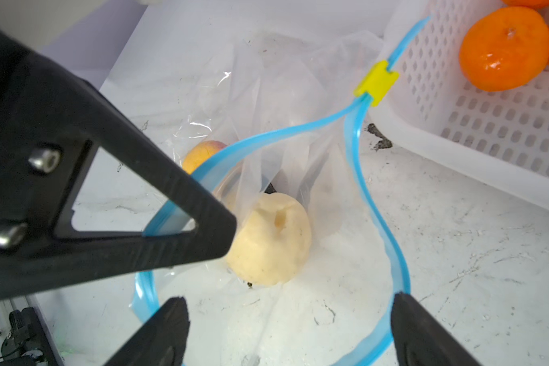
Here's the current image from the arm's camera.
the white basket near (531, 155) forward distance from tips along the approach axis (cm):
12.9
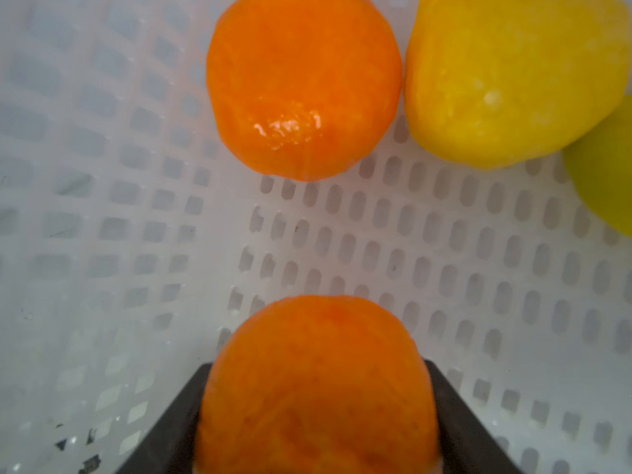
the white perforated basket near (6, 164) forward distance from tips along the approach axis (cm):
0.5
